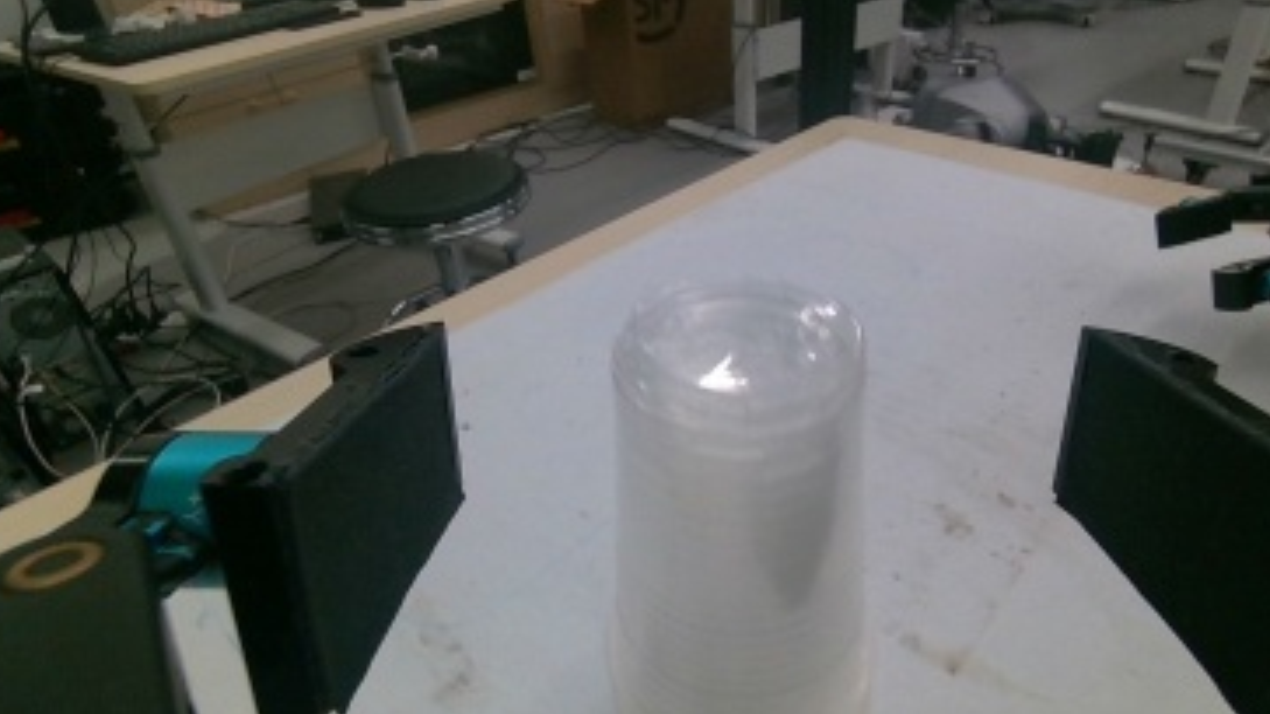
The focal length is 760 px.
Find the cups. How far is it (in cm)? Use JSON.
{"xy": [743, 516], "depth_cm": 14.5}
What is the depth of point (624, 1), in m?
2.443
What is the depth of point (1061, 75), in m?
2.890
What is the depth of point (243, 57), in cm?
128.8
